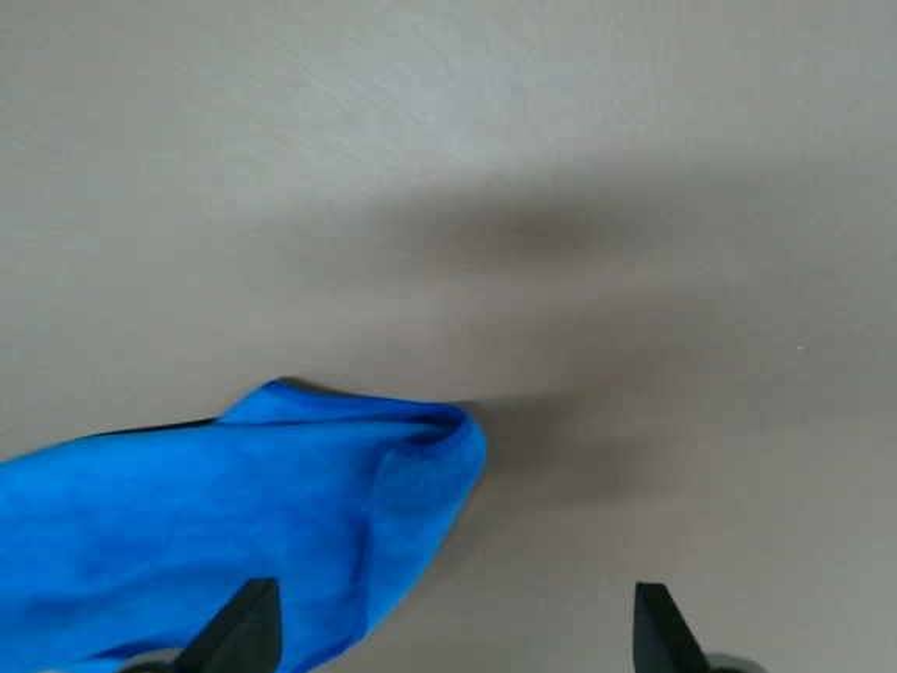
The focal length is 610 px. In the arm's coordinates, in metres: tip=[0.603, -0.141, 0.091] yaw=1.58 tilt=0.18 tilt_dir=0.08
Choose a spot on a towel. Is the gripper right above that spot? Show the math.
Towel: pixel (133, 530)
Spot straight below the gripper: (470, 469)
Error right in the picture ≈ -0.141 m
Error up in the picture ≈ -0.027 m
Picture right, in the arm's axes = (cos(yaw), sin(yaw)) = (cos(1.58), sin(1.58)) = (-0.009, 1.000)
Picture up, in the arm's axes = (-sin(yaw), cos(yaw)) = (-1.000, -0.009)
Move = error right × picture right + error up × picture up = -0.141 × (-0.009, 1.000) + (-0.027) × (-1.000, -0.009) = (0.028, -0.141) m
New position = tip + move = (0.603, -0.141) + (0.028, -0.141) = (0.631, -0.282) m
Length of the move = √(0.028² + (-0.141)²) = 0.144 m
Lined up (within 0.02 m)? 0.144 ≥ 0.02, so no
